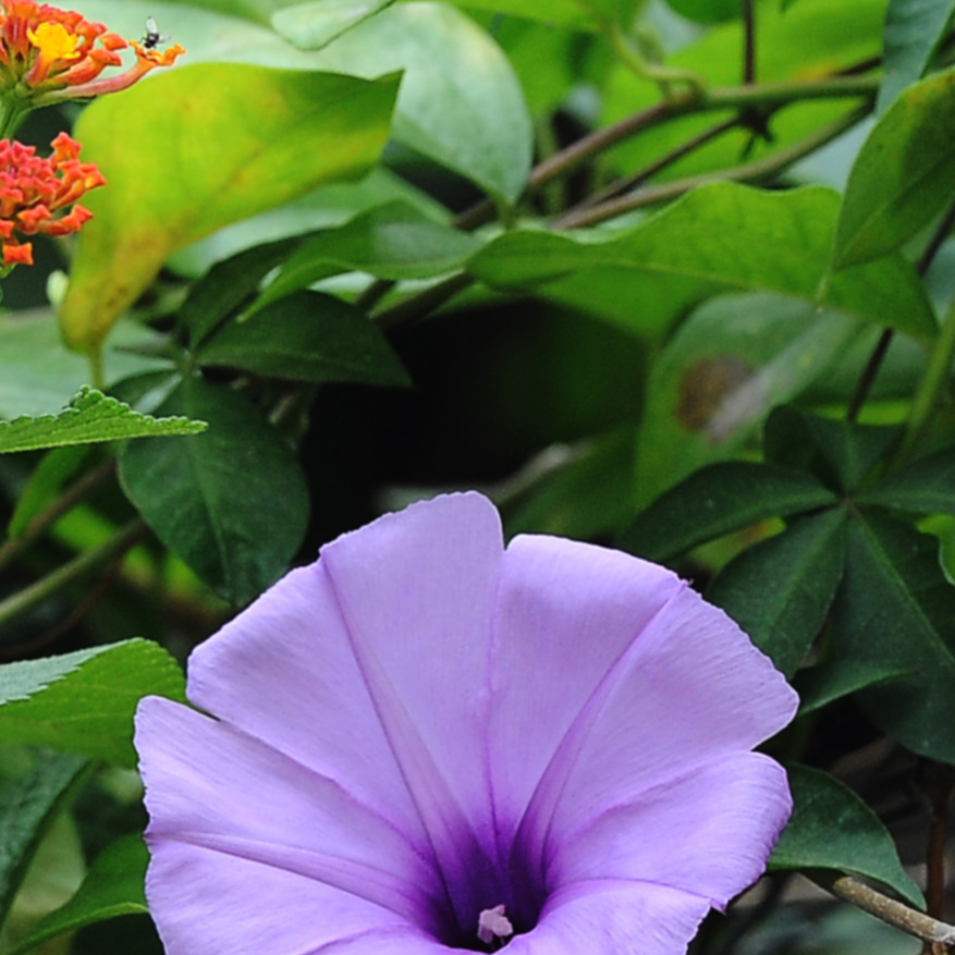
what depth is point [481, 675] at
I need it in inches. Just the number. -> 11.3
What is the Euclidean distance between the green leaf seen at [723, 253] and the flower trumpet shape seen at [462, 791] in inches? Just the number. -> 3.4
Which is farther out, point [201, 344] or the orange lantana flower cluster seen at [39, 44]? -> point [201, 344]
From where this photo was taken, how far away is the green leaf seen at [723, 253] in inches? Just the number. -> 13.0
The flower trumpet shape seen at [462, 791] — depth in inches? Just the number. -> 11.5
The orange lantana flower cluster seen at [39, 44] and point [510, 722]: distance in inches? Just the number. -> 3.4
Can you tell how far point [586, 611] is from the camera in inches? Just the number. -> 11.1
